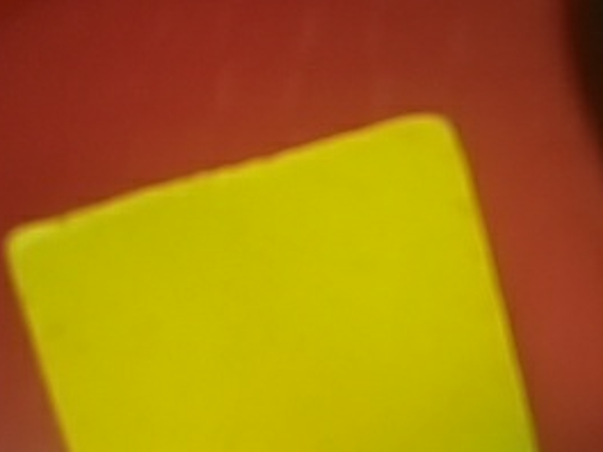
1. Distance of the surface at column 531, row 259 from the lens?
approx. 7.4 cm
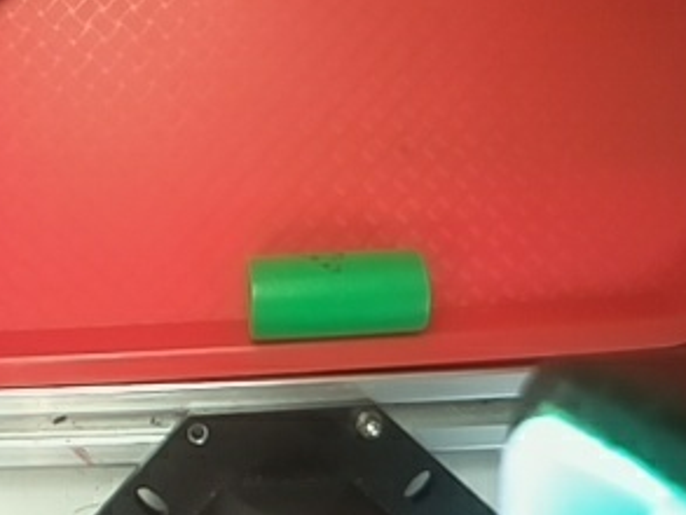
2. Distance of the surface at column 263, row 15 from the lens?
approx. 28.4 cm
